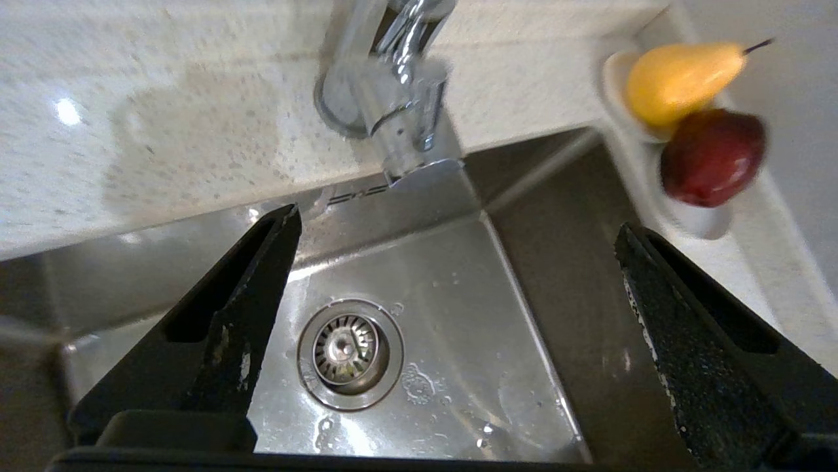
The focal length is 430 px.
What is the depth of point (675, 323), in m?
0.10
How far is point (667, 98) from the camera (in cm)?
40.9
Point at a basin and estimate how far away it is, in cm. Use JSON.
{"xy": [458, 269], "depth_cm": 55.4}
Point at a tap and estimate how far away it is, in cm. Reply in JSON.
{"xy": [380, 89], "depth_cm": 23.6}
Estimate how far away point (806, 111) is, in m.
0.39
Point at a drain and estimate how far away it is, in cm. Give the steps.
Location: (350, 349)
Edge pixels: (350, 299), (350, 410)
Apparent size = 410 − 299 = 111 px
Physical size ≈ 12.0 cm
Distance = focal length × physical size ÷ apparent size = 430 × 12.0 ÷ 111 = 46.5 cm
